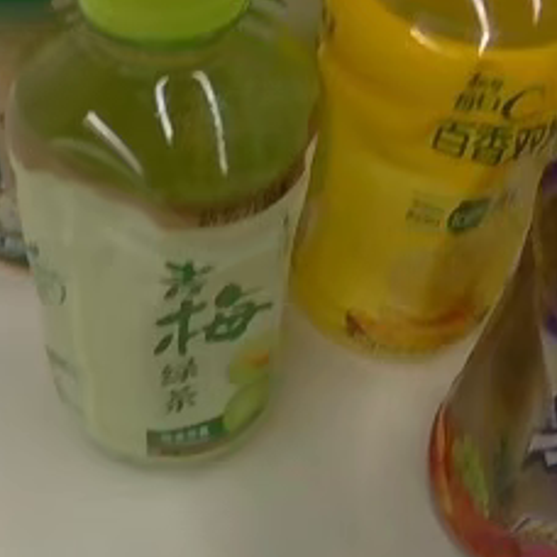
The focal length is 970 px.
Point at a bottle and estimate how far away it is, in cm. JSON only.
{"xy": [164, 116], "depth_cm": 17.1}
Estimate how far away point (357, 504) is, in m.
0.25
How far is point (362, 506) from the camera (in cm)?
24.8
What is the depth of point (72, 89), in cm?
17.6
